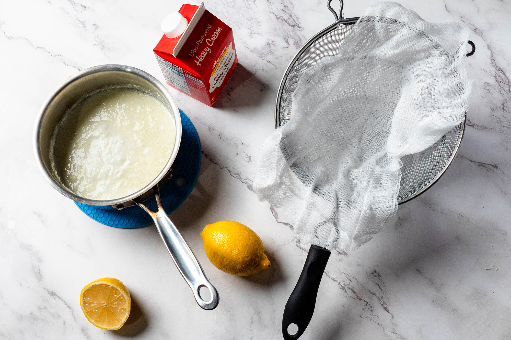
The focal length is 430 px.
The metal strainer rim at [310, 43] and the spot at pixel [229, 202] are 9 inches apart.
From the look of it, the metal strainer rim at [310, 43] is 20 inches from the camera.
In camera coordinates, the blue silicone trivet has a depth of 22 inches.
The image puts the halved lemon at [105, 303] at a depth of 21 inches.
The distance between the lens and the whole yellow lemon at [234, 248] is 20 inches.
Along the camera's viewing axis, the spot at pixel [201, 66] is 19 inches out.
